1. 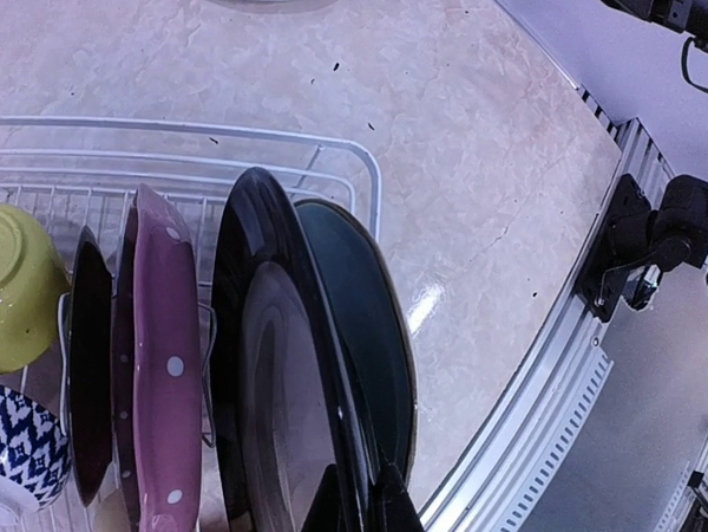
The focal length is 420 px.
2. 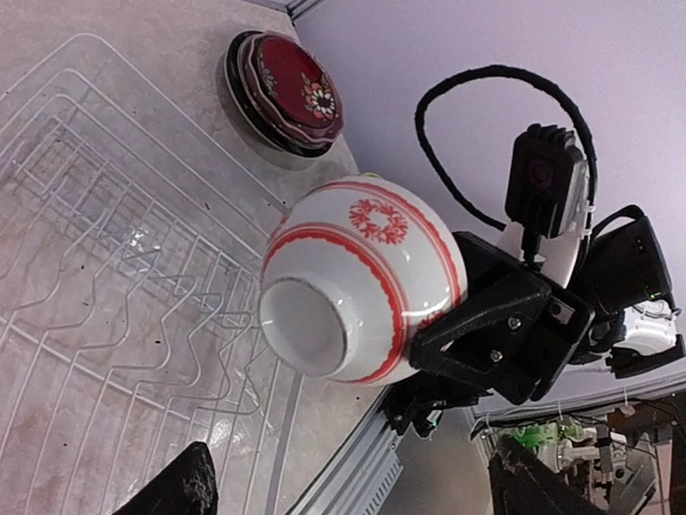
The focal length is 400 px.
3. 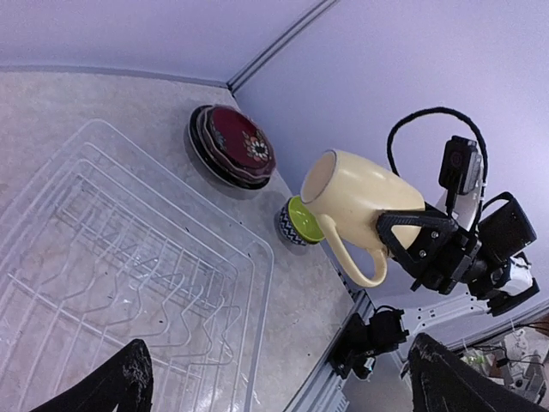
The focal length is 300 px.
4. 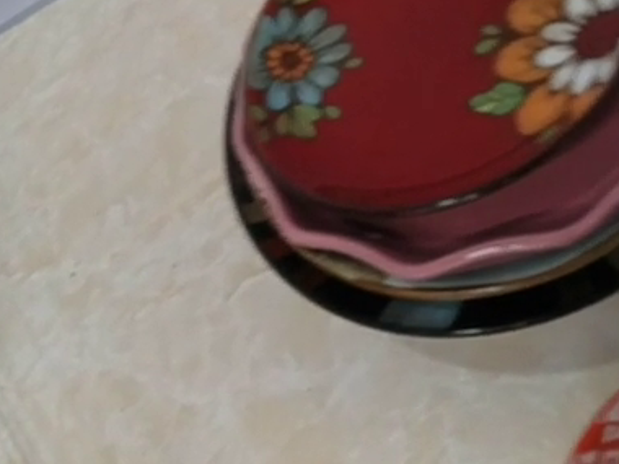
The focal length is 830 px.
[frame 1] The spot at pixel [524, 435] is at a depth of 38.1 centimetres.
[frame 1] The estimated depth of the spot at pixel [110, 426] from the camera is 16.3 centimetres.
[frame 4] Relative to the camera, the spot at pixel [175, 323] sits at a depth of 37.7 centimetres.
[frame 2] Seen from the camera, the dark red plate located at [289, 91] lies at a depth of 52.6 centimetres.
